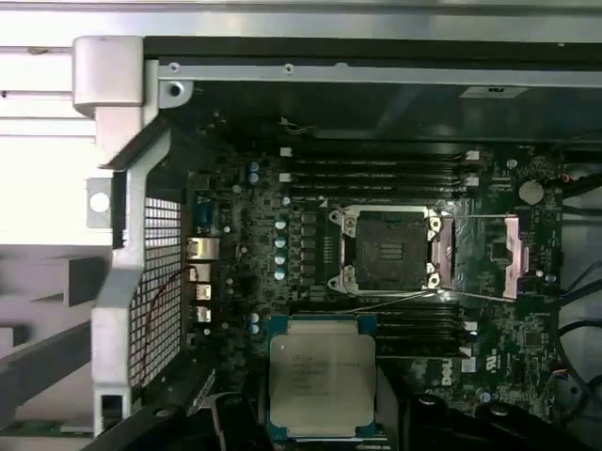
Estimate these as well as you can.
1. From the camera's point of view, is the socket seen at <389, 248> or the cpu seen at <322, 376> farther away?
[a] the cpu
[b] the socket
[b]
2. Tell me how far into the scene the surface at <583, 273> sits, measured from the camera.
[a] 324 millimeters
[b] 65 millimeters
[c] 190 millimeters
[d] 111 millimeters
[a]
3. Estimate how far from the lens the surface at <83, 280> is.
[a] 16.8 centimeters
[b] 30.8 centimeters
[b]
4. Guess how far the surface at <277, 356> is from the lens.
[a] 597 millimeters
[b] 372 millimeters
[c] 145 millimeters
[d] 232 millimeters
[c]
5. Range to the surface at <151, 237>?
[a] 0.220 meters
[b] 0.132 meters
[a]
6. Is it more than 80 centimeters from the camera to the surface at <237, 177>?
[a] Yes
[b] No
[b]
